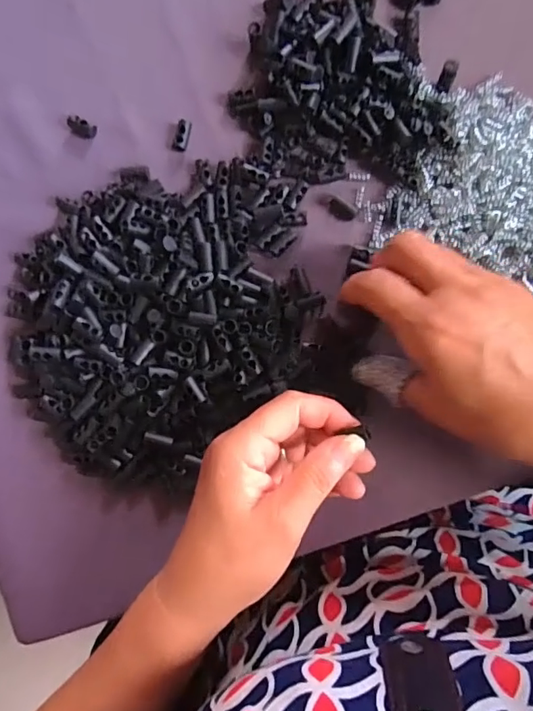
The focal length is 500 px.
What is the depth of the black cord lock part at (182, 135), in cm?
32.6
